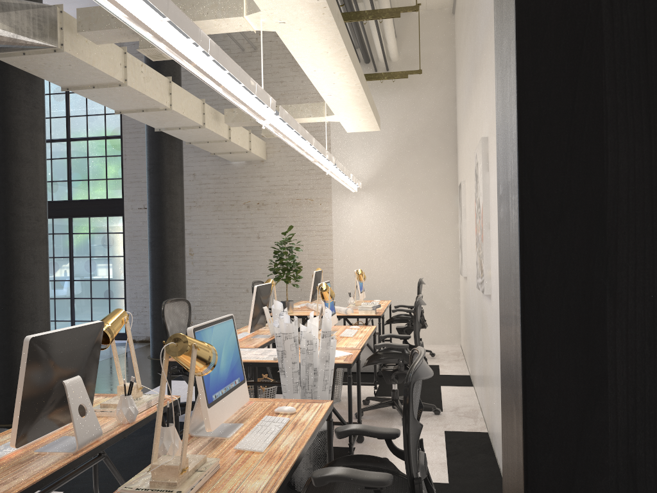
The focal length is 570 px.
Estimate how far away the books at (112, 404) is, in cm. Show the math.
Edges: (93, 408), (158, 400)
Real size ≈ 32.7 cm
Size in the image = √((158 − 93)² + (408 − 400)²) = 65 px
Distance from the camera = focal length × real size ÷ size in the image = 570 × 32.7 ÷ 65 = 286.8 cm
